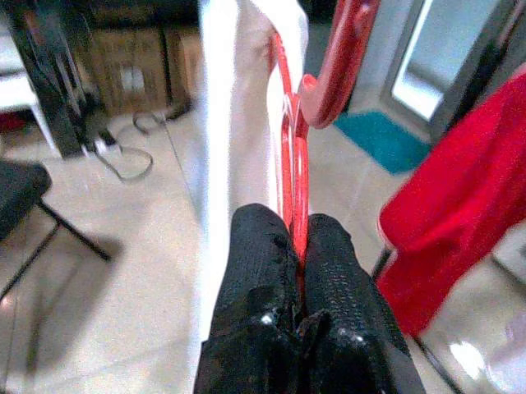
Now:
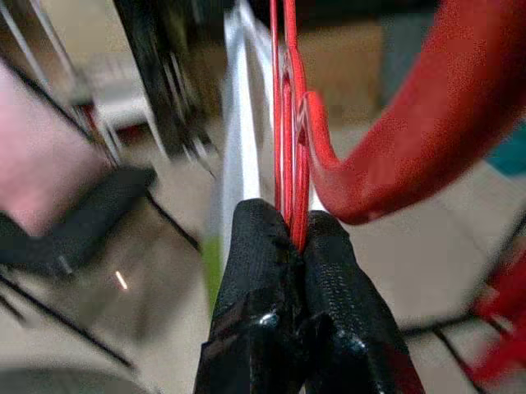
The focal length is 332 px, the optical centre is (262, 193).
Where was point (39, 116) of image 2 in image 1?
out of view
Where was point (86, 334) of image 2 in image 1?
out of view
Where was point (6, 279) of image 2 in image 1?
out of view
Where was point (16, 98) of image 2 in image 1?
out of view
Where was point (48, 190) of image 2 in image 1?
out of view
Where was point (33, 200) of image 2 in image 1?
out of view
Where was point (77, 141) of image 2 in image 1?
out of view
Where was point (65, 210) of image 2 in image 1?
out of view
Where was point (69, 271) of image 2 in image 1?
out of view
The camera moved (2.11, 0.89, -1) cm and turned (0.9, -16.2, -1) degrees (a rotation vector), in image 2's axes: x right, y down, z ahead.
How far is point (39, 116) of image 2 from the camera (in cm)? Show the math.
Match in image 1: out of view, so can't triangulate
Depth by eye: about 82.2 cm
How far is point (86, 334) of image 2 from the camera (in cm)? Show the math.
Match in image 1: out of view, so can't triangulate
Depth by eye: about 86.2 cm
